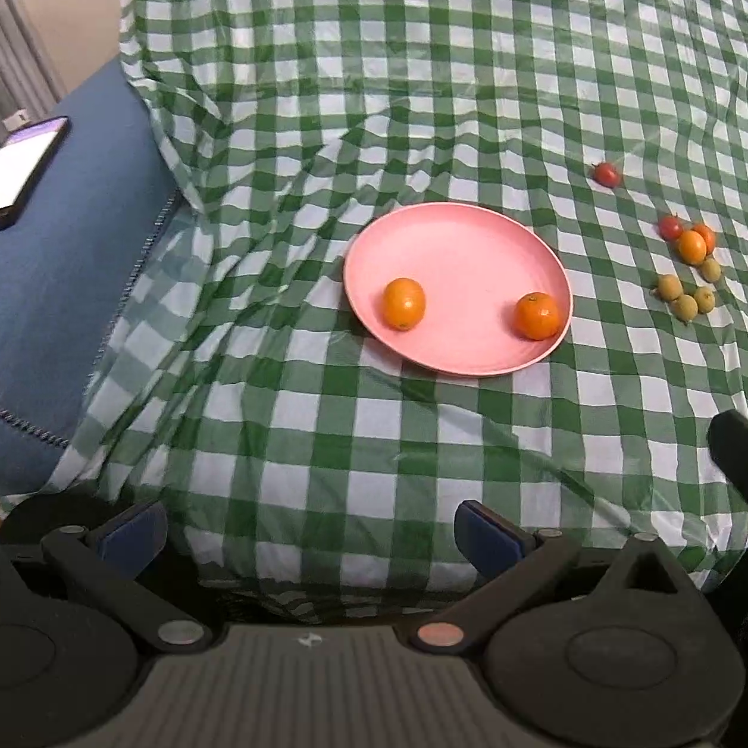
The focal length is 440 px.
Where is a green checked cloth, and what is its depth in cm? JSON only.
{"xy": [313, 467], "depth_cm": 31.0}
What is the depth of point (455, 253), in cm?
38.4
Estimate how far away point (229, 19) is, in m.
0.426
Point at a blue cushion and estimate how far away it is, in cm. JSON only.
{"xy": [5, 362], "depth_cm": 23.9}
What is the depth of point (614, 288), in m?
0.349
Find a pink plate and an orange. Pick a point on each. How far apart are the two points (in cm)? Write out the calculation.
Pink plate: at (472, 257), depth ≈ 37.9 cm
Orange: at (402, 303), depth ≈ 33.5 cm
Gap across the image ≈ 9.7 cm
Depth gap = 37.9 - 33.5 = 4.4 cm
Total distance = √(gap across the image² + depth gap²) = √(9.7² + 4.4²) = 10.7 cm
